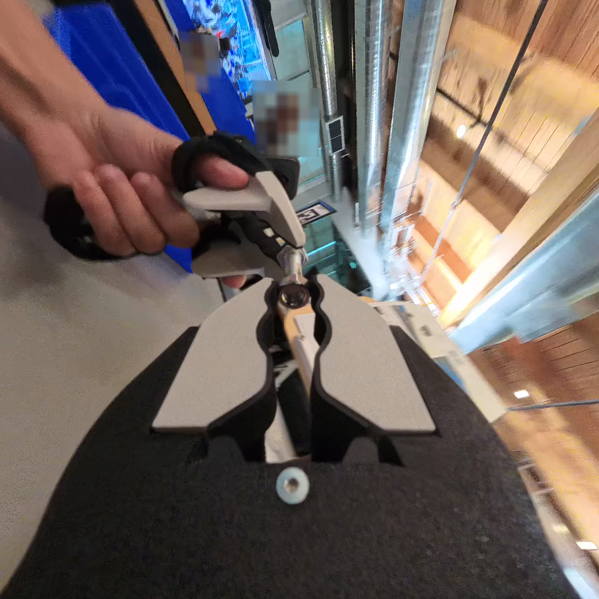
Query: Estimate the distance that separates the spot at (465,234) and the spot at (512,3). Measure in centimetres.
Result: About 235.2 cm
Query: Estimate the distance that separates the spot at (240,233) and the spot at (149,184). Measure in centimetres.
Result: About 6.5 cm
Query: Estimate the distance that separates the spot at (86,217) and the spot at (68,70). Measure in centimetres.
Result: About 11.1 cm
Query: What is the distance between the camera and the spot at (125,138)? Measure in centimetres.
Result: About 17.1 cm
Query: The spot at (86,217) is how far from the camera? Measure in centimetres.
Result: About 16.6 cm
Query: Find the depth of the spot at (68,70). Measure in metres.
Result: About 0.182 m
